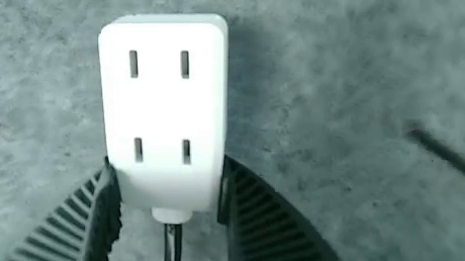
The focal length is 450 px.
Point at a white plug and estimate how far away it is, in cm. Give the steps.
Pixel: (163, 61)
Opposite edges: (104, 118), (226, 118)
Size in pixels = 226 − 104 = 122 px
Real size ≈ 3.0 cm
Depth = focal length × real size / size in pixels = 450 × 3.0 / 122 = 11.1 cm
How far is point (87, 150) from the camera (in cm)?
14.6
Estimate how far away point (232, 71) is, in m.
0.138
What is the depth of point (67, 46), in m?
0.143
